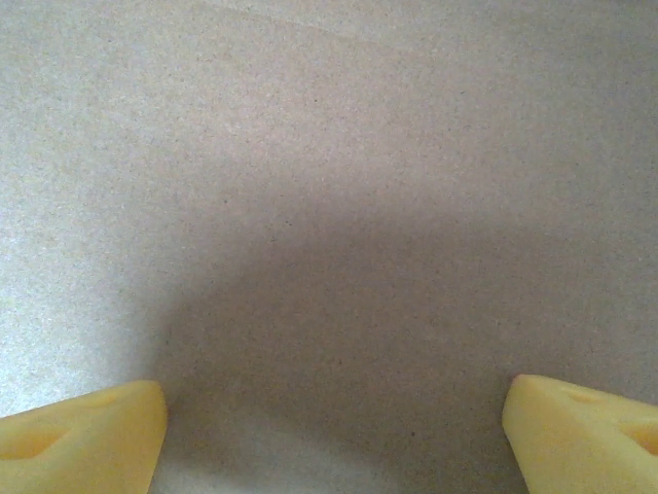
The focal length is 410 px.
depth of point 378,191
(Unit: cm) Somewhere near 9.9 cm.
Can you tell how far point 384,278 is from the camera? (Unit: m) Close to 0.097 m.
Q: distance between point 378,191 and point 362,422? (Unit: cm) Best guess: 5.5 cm.
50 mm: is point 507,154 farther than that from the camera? yes
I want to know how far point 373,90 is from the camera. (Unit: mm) Close to 102 mm.
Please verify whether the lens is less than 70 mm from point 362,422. no
